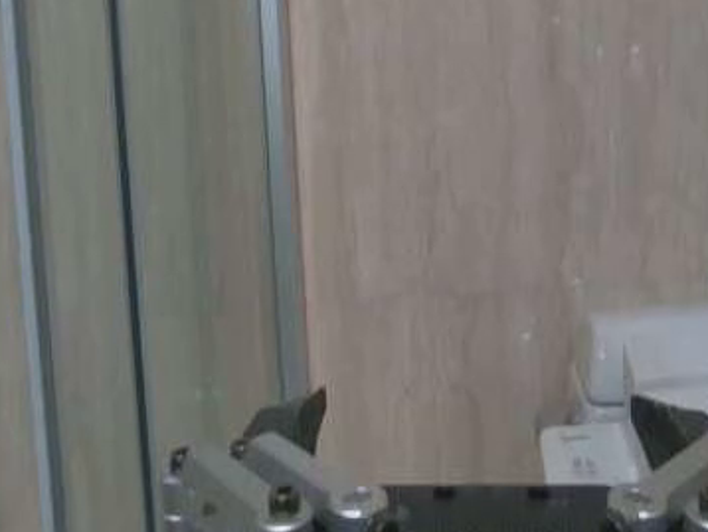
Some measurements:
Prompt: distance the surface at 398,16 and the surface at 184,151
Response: 343 millimeters

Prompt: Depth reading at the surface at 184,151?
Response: 633 millimeters

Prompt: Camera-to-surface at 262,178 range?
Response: 831 millimeters

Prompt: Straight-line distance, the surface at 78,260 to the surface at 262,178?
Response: 397 millimeters

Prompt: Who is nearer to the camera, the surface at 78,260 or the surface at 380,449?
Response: The surface at 78,260

